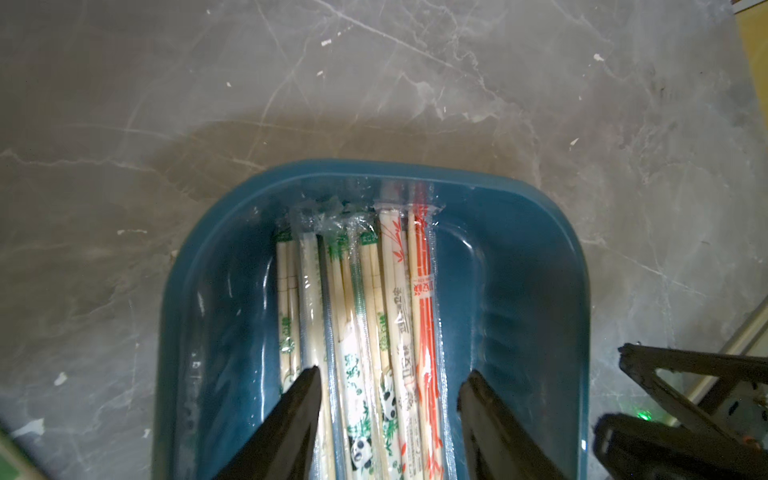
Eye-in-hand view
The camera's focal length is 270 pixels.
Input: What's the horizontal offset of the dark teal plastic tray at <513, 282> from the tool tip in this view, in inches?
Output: 2.8 inches to the right
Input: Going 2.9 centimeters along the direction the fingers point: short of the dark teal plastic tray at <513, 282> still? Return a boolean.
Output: true
